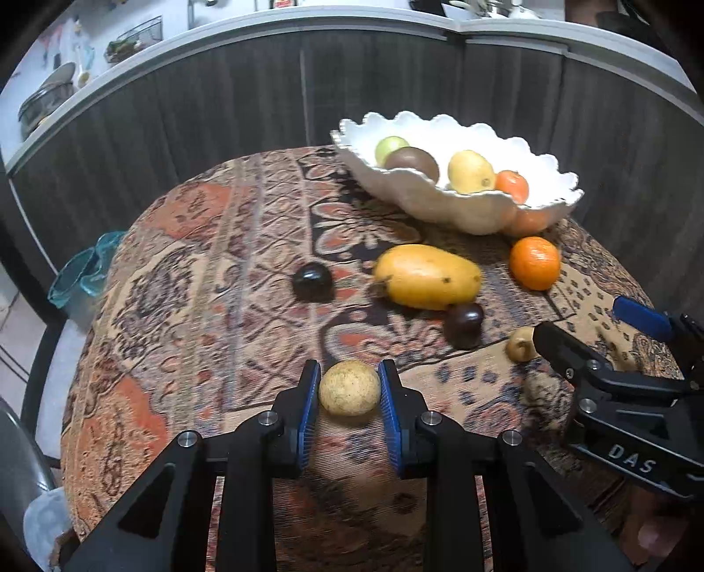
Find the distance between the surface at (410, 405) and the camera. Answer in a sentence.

In camera coordinates, the surface at (410, 405) has a depth of 8.7 centimeters.

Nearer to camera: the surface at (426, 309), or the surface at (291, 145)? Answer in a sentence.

Comparing how far the surface at (426, 309) and the surface at (291, 145) are from the camera, the nearer is the surface at (426, 309).

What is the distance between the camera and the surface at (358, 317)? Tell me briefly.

The depth of the surface at (358, 317) is 17.0 centimeters.

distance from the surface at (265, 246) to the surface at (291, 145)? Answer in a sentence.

The surface at (291, 145) lies at a distance from the surface at (265, 246) of about 58.4 centimeters.

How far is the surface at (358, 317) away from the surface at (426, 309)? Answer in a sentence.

The surface at (358, 317) and the surface at (426, 309) sit about 4.5 centimeters from each other.

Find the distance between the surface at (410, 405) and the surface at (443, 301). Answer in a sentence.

In the real scene, the surface at (410, 405) and the surface at (443, 301) are separated by 8.2 centimeters, point to point.

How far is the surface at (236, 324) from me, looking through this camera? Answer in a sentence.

The estimated depth of the surface at (236, 324) from the camera is 16.3 centimeters.

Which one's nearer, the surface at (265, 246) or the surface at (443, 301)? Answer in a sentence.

In this photo, of the surface at (265, 246) and the surface at (443, 301), the one closer to the camera is the surface at (443, 301).

